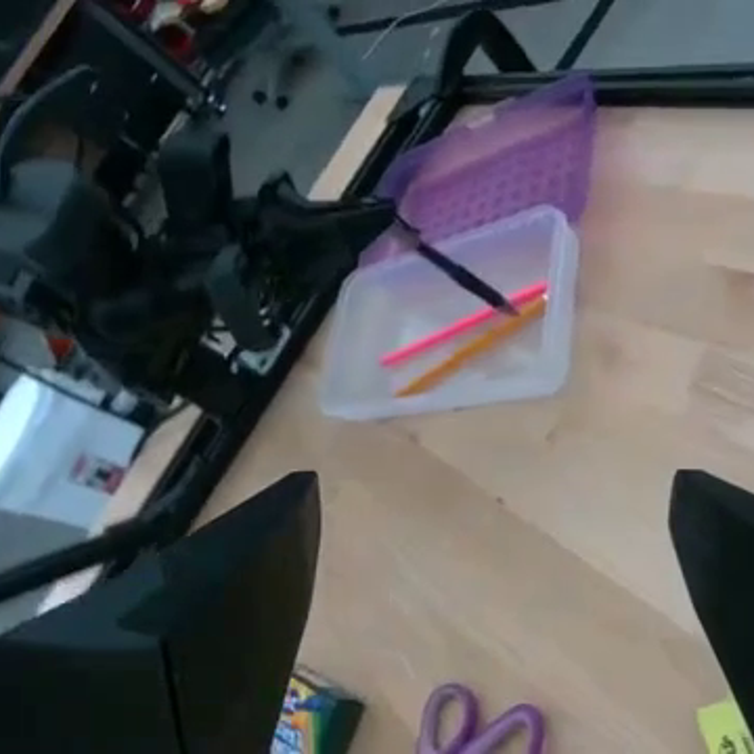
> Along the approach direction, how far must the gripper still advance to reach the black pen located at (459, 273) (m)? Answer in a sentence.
Moving straight along its axis, the tool tip reaches the level of the black pen located at (459, 273) after 0.380 m.
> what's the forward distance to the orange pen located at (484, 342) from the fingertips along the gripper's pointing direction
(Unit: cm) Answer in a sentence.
Along the gripper's pointing direction, the orange pen located at (484, 342) lies ahead of the fingertips by 37.1 cm.
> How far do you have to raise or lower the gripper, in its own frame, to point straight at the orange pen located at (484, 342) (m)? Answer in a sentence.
In the gripper's own frame, the vertical correction needed to align with the orange pen located at (484, 342) is 0.090 m down.
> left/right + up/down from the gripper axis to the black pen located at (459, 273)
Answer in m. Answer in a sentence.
To line the gripper up with the black pen located at (459, 273) in its own frame, it should move 0.011 m right and 0.042 m down.
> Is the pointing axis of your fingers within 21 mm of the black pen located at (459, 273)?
no
